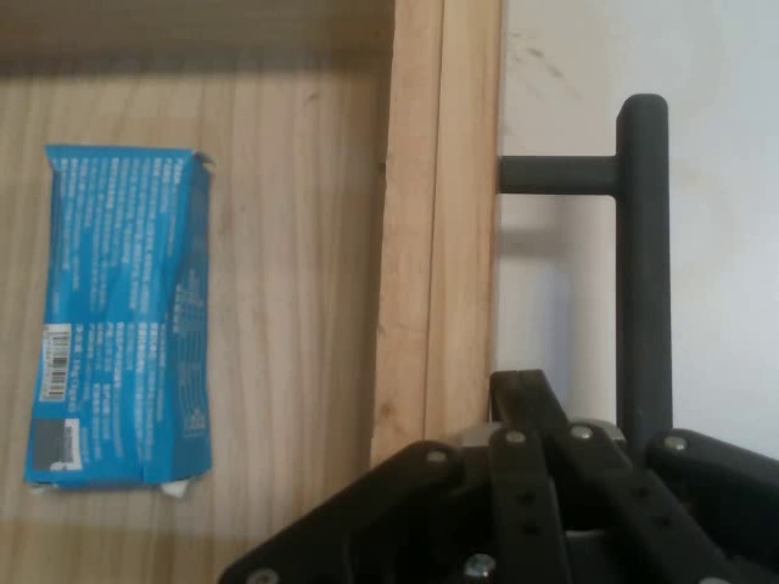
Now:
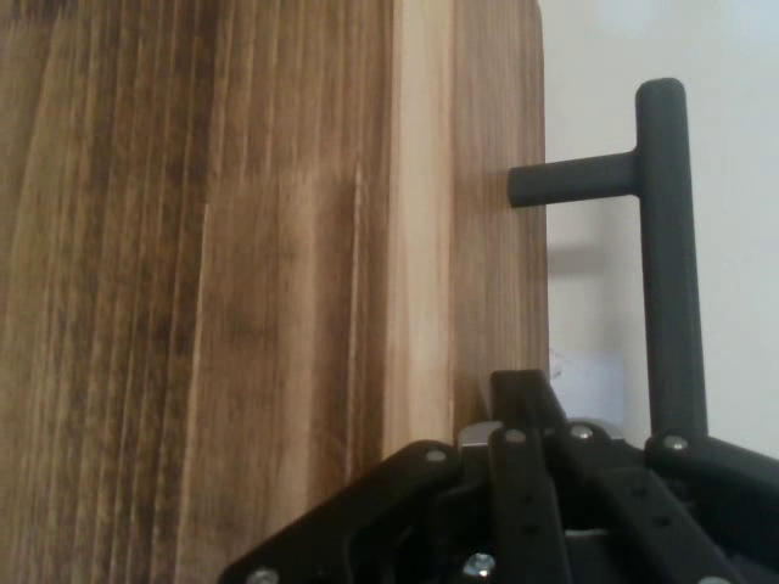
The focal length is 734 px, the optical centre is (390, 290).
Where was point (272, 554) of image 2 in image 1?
on the gripper
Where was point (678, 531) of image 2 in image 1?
on the gripper
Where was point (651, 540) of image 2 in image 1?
on the gripper
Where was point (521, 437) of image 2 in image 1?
on the gripper
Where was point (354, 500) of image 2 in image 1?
on the gripper
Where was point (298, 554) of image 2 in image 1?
on the gripper
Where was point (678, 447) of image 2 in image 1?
on the gripper
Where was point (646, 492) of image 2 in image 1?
on the gripper
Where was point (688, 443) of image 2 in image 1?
on the gripper
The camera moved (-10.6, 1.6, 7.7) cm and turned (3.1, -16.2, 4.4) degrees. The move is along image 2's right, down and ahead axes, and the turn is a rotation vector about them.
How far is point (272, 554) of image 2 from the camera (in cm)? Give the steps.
Match in image 1: it moves with the camera, so can't triangulate
Depth by eye ≈ 10.8 cm
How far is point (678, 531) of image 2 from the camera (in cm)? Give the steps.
Match in image 1: it moves with the camera, so can't triangulate
Depth by eye ≈ 10.1 cm
